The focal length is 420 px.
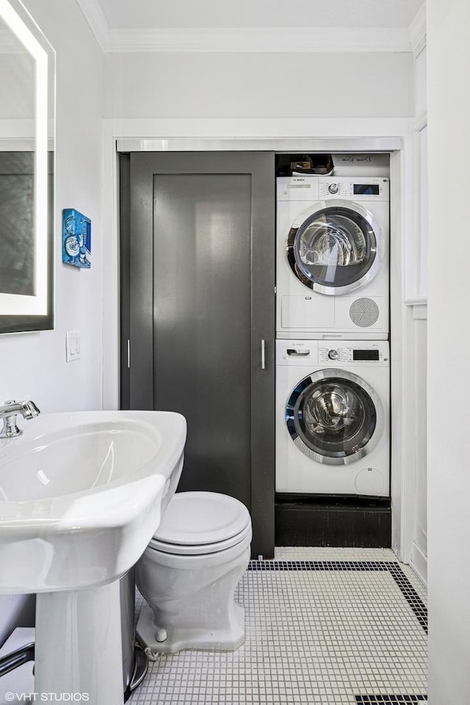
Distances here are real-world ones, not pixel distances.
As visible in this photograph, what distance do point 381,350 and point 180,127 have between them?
5.22ft

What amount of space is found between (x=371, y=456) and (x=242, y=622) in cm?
111

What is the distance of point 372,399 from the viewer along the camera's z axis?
2346mm

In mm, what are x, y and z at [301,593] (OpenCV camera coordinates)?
(301, 1094, 1916)

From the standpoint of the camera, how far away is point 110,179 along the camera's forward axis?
86.0 inches

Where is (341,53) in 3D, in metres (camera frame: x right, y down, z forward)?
(0.55, -1.54, 2.17)

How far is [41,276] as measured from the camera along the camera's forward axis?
143 centimetres

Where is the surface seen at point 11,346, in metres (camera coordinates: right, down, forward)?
(-0.70, -0.02, 1.32)

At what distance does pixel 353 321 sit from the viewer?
2355 mm

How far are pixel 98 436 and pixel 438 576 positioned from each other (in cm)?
96

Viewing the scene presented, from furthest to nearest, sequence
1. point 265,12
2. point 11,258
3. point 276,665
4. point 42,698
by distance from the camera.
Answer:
point 265,12 → point 276,665 → point 11,258 → point 42,698

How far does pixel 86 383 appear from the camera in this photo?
6.52 ft

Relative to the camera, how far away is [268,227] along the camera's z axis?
2199 mm

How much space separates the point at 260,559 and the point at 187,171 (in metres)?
2.06

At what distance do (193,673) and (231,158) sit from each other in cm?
225

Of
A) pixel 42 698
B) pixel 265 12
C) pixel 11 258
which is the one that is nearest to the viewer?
pixel 42 698

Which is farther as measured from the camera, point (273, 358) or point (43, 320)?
point (273, 358)

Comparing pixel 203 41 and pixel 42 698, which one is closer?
pixel 42 698

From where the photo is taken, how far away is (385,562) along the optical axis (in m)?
2.17

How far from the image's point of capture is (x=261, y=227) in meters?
2.20

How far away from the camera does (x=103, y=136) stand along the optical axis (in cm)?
217

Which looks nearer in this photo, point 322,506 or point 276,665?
point 276,665

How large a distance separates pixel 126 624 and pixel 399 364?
5.64ft
